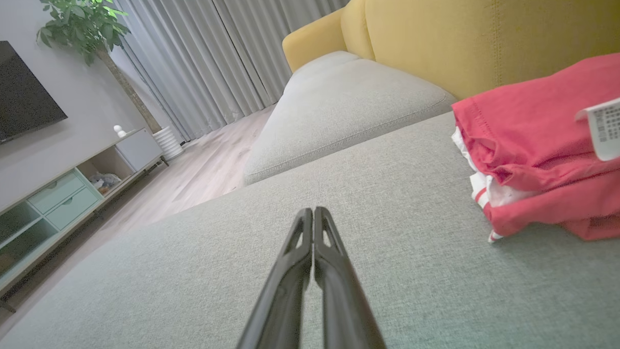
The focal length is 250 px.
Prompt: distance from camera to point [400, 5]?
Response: 80.5 cm.

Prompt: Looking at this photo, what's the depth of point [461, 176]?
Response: 23.1 cm from the camera.

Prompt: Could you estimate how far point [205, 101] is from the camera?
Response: Looks like 365.1 cm.

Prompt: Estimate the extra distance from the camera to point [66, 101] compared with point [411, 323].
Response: Roughly 222.5 cm.

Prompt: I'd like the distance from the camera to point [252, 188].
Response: It's about 43.0 cm away.

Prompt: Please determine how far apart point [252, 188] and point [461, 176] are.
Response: I'd say 31.1 cm.

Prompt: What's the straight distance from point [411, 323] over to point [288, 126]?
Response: The distance is about 63.5 cm.

